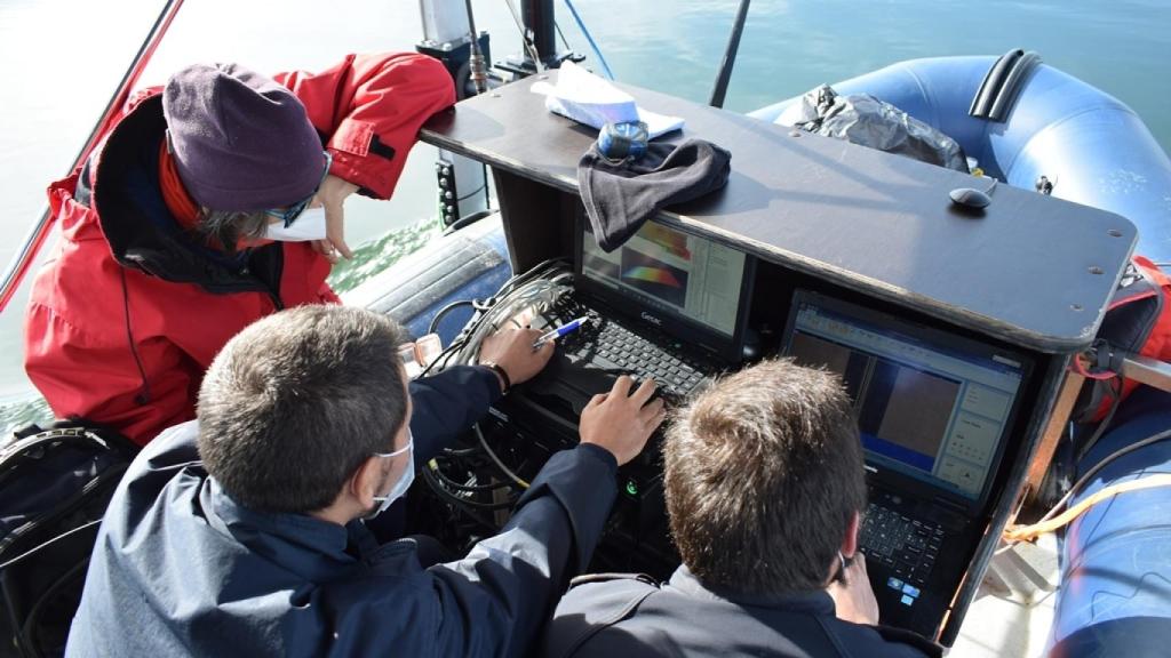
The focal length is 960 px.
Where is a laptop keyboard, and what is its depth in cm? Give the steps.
Location: (635, 353)
Edges: (556, 313), (706, 378)
Span in the image = sqrt((706 - 556)**2 + (378 - 313)**2) = 163 px
Actual span ~ 22.8 cm
Distance = focal length * actual span / span in the image = 960 * 22.8 / 163 = 134.3 cm
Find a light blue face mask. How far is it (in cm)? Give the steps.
Location: (400, 481)
Edges: (373, 518), (413, 434)
Span in the image = sqrt((413 - 373)**2 + (518 - 434)**2) = 93 px
Actual span ~ 10.9 cm
Distance = focal length * actual span / span in the image = 960 * 10.9 / 93 = 112.5 cm
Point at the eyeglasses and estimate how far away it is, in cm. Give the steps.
Location: (302, 202)
Edges: (283, 221), (333, 157)
Span in the image = sqrt((333 - 283)**2 + (221 - 157)**2) = 81 px
Actual span ~ 11.0 cm
Distance = focal length * actual span / span in the image = 960 * 11.0 / 81 = 130.4 cm
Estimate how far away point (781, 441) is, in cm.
91.1
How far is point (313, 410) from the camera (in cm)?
93.4
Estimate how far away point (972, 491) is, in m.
1.132
